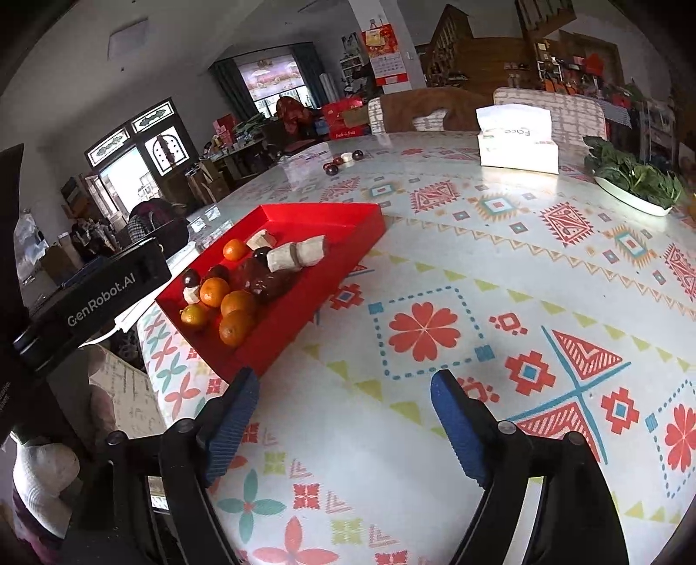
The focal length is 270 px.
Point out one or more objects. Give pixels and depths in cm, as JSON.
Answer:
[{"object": "tray", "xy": [348, 219], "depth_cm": 32.3}]

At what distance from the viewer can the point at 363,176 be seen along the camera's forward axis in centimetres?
46.8

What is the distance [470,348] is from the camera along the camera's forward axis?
16.7cm

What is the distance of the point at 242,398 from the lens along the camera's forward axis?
3.43 inches

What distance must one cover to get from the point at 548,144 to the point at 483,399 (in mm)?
398

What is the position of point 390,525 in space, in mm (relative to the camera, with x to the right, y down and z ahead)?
(25, 122, 104)

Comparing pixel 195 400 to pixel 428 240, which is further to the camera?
pixel 428 240

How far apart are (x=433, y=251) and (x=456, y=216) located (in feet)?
0.24

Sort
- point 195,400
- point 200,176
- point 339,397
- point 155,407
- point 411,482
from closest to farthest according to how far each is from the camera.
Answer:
point 411,482, point 339,397, point 195,400, point 155,407, point 200,176

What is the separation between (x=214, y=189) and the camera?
3.69 m

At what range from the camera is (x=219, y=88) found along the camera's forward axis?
3764mm

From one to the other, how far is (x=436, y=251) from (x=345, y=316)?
0.368 ft

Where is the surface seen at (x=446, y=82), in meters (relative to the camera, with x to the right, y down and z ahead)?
(1.361, -2.869, 2.451)

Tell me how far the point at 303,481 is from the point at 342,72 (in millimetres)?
7109

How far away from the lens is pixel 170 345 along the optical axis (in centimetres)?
28.4

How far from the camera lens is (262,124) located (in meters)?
3.05

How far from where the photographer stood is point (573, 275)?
0.17 m

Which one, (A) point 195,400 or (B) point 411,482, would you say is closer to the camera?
(B) point 411,482
